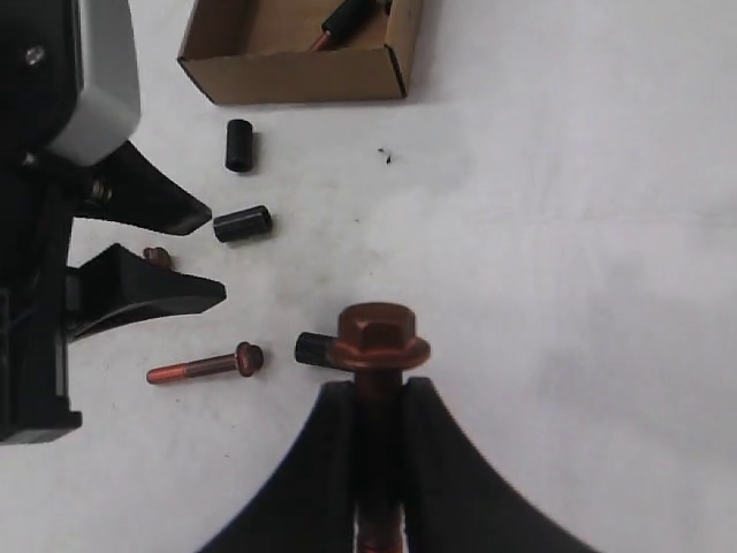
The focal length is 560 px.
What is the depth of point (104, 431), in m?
0.35
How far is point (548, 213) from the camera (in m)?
0.33
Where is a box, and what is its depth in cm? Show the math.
Position in the image: (301, 72)
Endpoints: (179, 52), (413, 52)
Size in pixels = 413 - 179 = 234 px
Actual size ~ 15.8 cm
Depth = focal length * actual size / size in pixels = 560 * 15.8 / 234 = 37.8 cm
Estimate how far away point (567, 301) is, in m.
0.31
